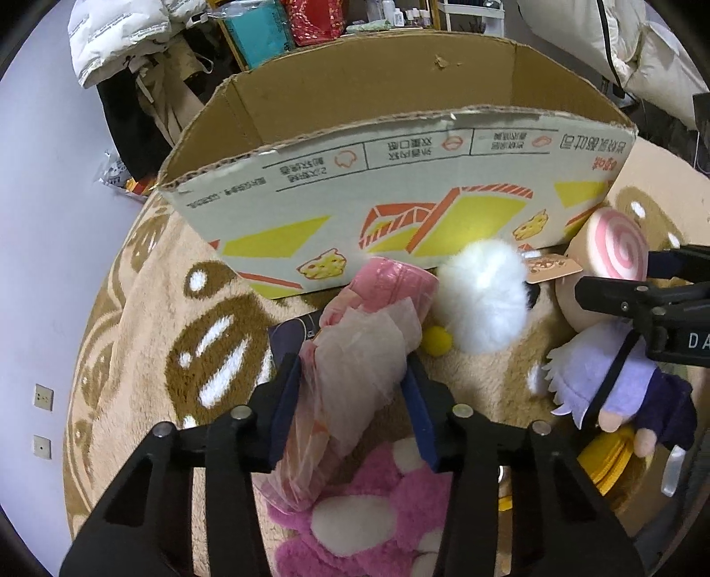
**Question:** Q: distance between the point at 321,200 and the point at 349,209? Use mm. Answer in JSON.
**Answer:** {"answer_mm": 14}

**Question:** How far is the point at 562,211 located from the point at 353,355? Use mm. Answer in JSON.
**Answer:** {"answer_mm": 146}

**Question:** Where in the image do you see the pink tissue pack, and how far from the camera (in mm)? Answer in JSON.
**Answer:** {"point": [355, 355], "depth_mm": 105}

